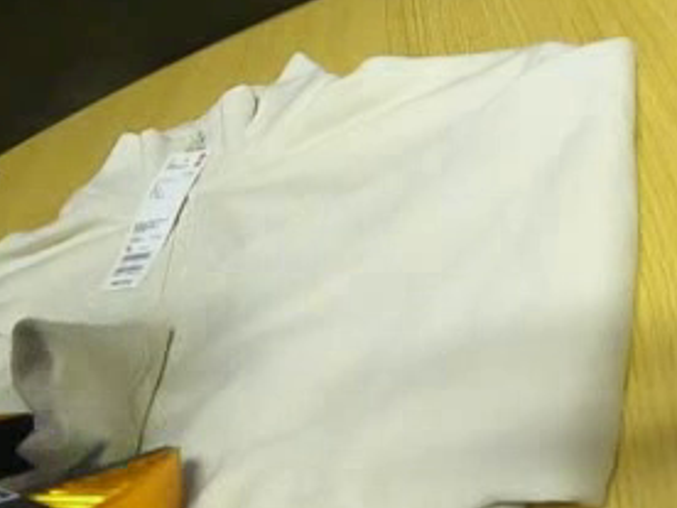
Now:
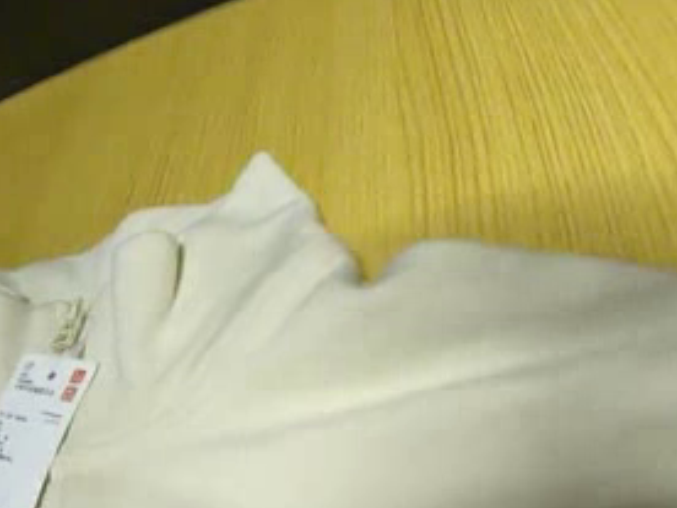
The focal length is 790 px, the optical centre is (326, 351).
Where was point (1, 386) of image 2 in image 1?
[157, 170]
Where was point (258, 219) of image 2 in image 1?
[296, 79]
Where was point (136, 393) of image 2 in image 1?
[227, 160]
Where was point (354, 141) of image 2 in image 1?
[345, 52]
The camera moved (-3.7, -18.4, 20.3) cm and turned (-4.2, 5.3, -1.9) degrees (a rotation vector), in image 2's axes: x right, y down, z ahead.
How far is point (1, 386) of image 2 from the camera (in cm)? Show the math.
Same point in image 1: (157, 170)
Lens distortion: too large to triangulate
Depth ≈ 28.0 cm
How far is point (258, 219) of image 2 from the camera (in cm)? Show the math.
Same point in image 1: (296, 79)
Lens distortion: too large to triangulate
Depth ≈ 27.5 cm
